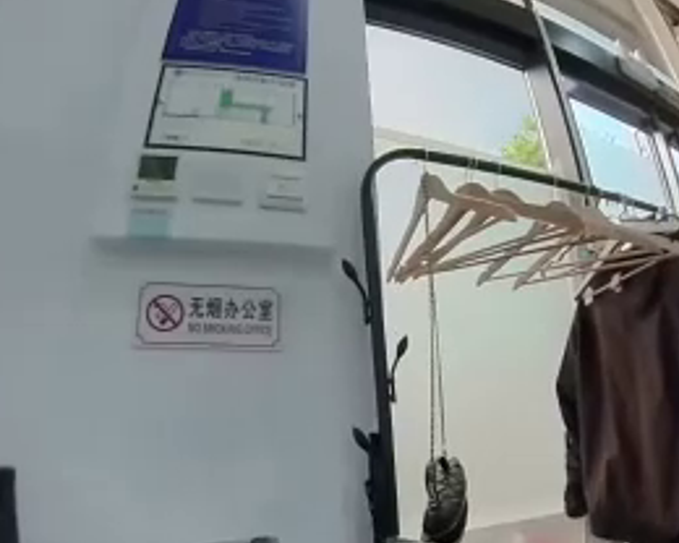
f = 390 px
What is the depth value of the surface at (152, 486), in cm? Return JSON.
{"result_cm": 54.6}
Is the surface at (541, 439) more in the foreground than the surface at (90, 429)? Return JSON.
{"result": false}
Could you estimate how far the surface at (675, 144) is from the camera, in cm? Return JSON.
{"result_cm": 186.6}
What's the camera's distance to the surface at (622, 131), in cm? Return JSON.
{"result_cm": 178.6}
